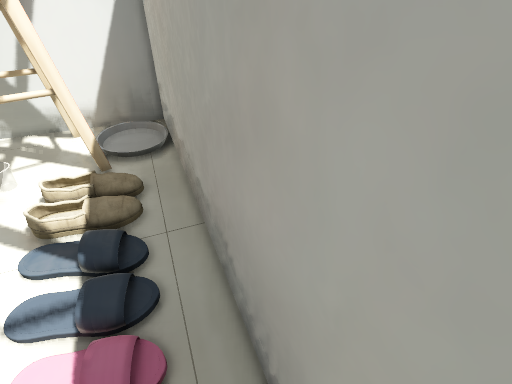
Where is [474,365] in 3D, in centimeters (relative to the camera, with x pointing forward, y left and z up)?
(10.5, -8.7, -6.9)

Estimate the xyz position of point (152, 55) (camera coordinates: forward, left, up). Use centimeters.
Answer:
(106.5, 41.7, 55.0)

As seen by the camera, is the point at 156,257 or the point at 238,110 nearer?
the point at 238,110

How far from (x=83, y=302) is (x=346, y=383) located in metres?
0.475

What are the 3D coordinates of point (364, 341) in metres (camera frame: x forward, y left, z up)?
(0.169, -0.069, -0.096)

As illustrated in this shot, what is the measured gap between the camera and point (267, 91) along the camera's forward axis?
21.6 centimetres

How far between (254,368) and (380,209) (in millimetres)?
459

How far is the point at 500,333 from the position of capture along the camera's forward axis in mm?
93

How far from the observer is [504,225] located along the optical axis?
85mm

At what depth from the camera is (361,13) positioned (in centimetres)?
11.7

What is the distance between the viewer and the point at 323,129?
0.524 feet

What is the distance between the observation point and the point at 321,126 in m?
0.161

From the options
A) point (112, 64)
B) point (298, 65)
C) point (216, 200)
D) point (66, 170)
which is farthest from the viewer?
point (112, 64)

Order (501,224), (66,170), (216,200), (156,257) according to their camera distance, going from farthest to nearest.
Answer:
(66,170), (156,257), (216,200), (501,224)

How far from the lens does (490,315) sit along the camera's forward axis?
0.312 feet

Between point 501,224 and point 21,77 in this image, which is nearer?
point 501,224

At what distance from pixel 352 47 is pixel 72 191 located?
2.724 ft

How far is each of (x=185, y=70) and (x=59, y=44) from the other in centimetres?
75.3

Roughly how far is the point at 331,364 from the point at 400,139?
7.72 inches

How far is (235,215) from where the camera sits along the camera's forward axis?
403 mm

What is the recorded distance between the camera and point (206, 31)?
0.332 m

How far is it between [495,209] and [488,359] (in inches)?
2.33
